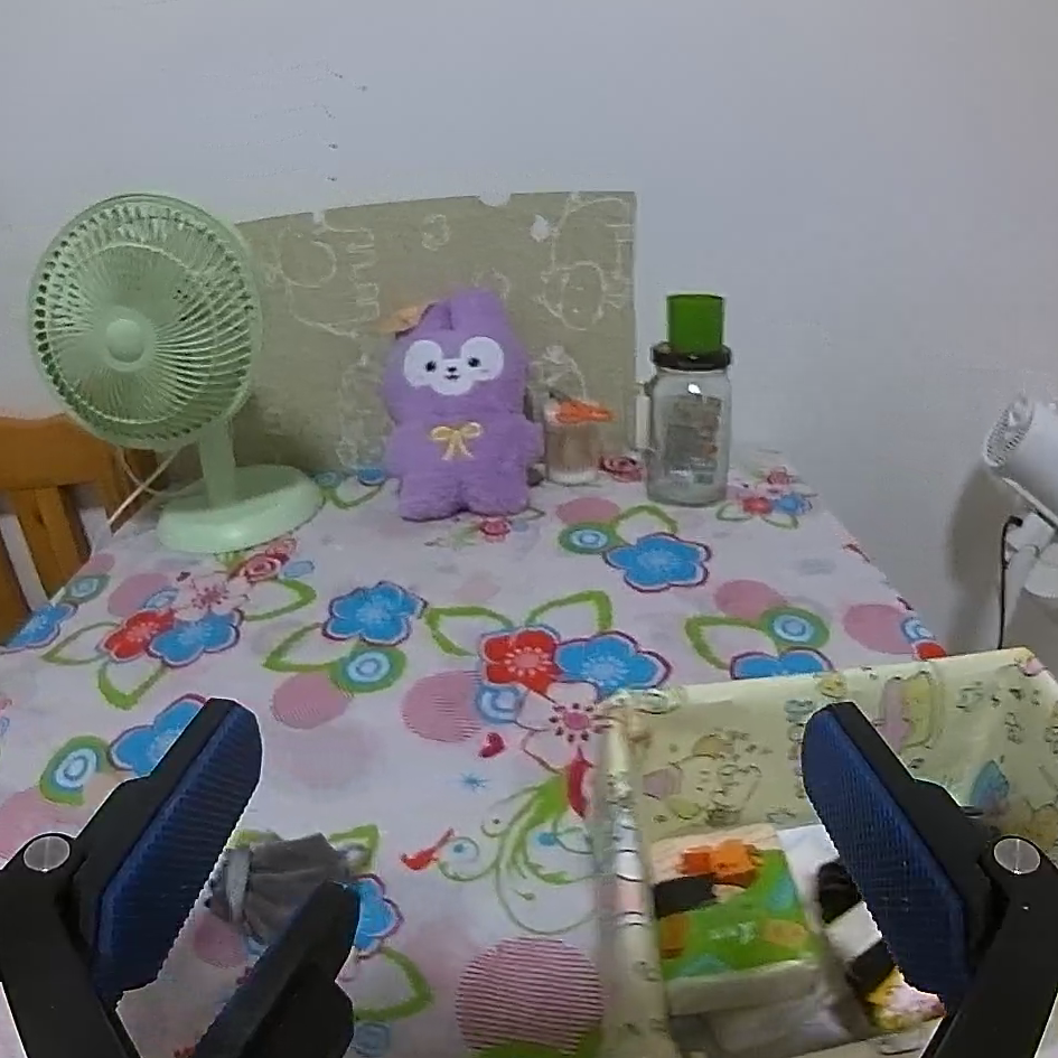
If a detector's box slid from the purple plush toy onto the green fan by mistake, did it slide right or left?
Answer: left
Turn the photo upside down with a half-turn. Is the green fan then to the right or left of the purple plush toy?
Answer: right
